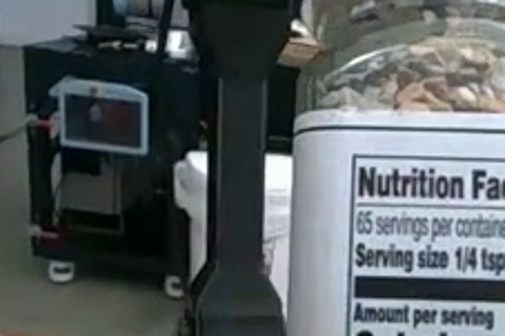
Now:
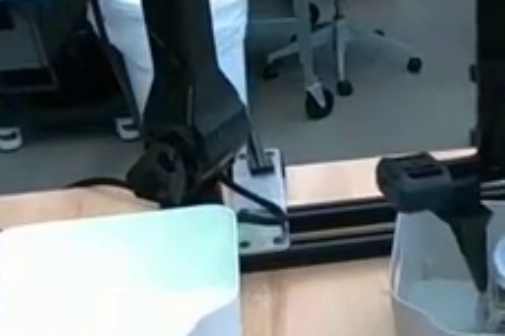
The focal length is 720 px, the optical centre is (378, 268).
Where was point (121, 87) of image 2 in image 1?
[177, 249]
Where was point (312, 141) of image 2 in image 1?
out of view
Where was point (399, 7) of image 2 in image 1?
hidden
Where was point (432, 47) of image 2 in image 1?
hidden
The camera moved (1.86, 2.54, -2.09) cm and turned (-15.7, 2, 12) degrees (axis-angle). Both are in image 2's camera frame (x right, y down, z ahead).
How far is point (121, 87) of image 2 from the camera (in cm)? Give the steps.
Match in image 1: (177, 249)
Lens distortion: small
With the camera's turn undone = (177, 249) rotated by (15.7, -2, -12) degrees = (121, 93)
Disparity in y = 93 - 87 = 6 px, too small to triangulate
Depth by eye ~ 273.5 cm
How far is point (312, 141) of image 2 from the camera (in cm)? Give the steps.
Match in image 1: out of view, so can't triangulate
Depth by eye ~ 265.3 cm
